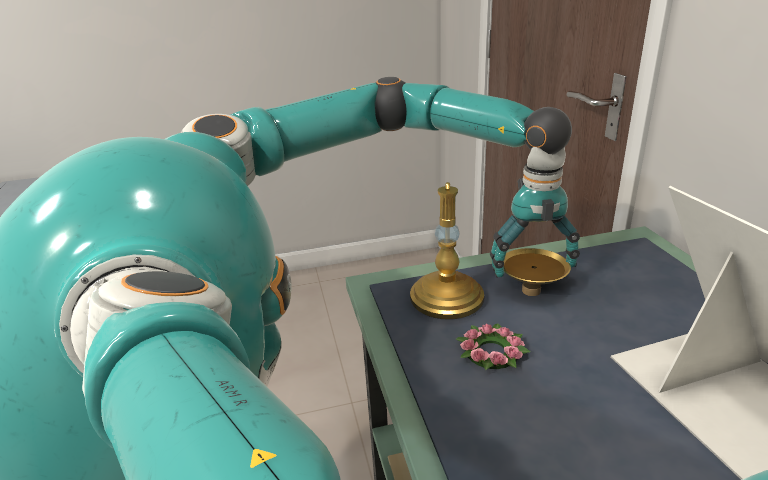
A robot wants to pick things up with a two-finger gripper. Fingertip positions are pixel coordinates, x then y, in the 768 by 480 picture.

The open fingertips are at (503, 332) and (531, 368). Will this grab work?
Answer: No

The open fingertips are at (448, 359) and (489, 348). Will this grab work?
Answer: Yes

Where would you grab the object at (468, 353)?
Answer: [[486, 349], [511, 376]]

